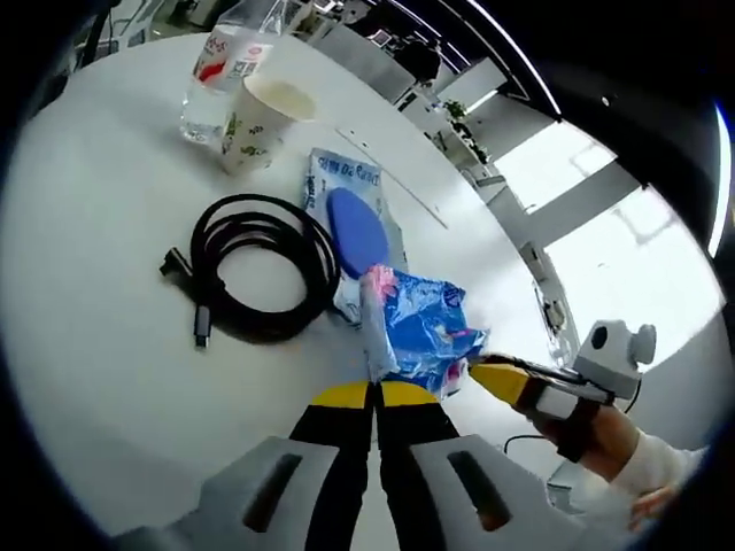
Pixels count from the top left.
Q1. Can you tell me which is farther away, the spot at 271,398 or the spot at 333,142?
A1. The spot at 333,142.

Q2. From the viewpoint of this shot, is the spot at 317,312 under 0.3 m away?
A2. Yes

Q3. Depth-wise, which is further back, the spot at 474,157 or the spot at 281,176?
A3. I'd go with the spot at 474,157.

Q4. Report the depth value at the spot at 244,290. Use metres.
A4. Somewhere near 0.149 m.

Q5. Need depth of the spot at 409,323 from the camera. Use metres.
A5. Approximately 0.139 m.

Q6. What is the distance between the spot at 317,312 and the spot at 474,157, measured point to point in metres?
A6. Around 3.520 m.

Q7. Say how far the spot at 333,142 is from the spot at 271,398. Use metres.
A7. approx 0.335 m

